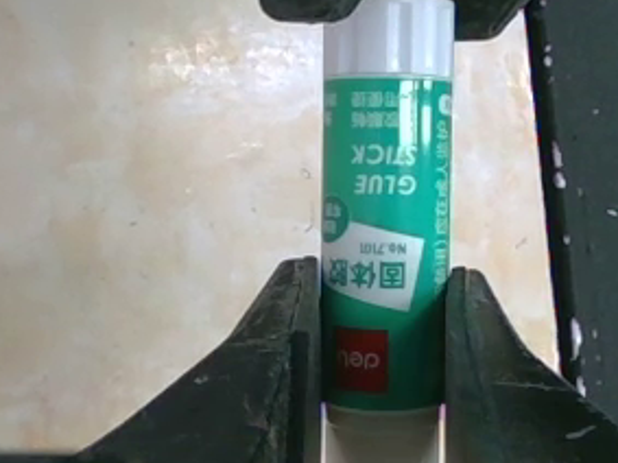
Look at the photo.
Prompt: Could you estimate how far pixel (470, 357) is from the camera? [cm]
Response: about 10.7 cm

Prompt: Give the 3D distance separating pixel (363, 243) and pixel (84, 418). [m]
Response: about 0.174 m

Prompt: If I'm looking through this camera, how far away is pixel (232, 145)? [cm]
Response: about 30.8 cm

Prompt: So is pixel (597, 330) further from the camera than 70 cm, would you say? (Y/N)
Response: N

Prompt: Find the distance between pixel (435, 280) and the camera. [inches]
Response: about 5.3 in

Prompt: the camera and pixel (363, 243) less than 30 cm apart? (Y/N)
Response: Y

